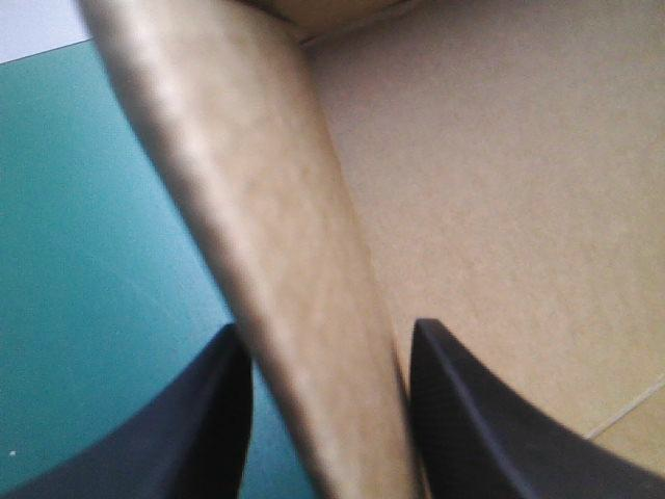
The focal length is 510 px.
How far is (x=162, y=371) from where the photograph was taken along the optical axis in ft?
1.26

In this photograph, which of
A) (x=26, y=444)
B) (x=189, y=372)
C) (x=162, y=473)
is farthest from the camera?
(x=26, y=444)

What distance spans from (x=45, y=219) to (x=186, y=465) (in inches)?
16.49

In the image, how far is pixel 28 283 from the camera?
1.329ft

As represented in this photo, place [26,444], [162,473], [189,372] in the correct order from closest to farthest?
1. [162,473]
2. [189,372]
3. [26,444]

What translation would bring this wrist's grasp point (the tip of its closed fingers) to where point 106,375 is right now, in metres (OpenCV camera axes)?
(-0.165, 0.080, 0.261)

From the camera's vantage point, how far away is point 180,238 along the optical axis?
423 mm

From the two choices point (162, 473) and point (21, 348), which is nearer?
point (162, 473)

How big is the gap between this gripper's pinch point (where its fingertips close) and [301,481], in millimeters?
282

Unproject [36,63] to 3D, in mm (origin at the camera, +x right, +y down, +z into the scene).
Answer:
(-273, -150, 486)

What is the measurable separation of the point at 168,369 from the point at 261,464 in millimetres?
96

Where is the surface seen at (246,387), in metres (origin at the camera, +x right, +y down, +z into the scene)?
(-0.017, 0.034, 0.107)

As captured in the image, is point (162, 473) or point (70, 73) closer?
point (162, 473)

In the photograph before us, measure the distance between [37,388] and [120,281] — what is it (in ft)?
0.30

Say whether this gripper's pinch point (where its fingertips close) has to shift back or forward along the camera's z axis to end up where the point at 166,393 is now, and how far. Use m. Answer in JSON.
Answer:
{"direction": "back", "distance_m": 0.034}

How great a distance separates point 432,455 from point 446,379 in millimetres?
21

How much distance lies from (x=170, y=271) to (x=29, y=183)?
0.15 metres

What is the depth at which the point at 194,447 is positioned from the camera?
0.235 feet

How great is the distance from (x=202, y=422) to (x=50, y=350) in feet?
1.21

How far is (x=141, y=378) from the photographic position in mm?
381

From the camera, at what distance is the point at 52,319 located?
15.56 inches

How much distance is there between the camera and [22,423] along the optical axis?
36.7cm

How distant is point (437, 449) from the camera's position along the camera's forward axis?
96mm

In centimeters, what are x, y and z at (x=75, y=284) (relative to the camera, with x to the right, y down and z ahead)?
(-19.8, 4.7, 40.6)

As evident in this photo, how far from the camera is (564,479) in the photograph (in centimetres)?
6.0

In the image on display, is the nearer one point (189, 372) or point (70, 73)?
point (189, 372)

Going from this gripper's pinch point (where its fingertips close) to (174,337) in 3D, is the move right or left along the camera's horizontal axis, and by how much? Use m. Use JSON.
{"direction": "left", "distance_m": 0.119}
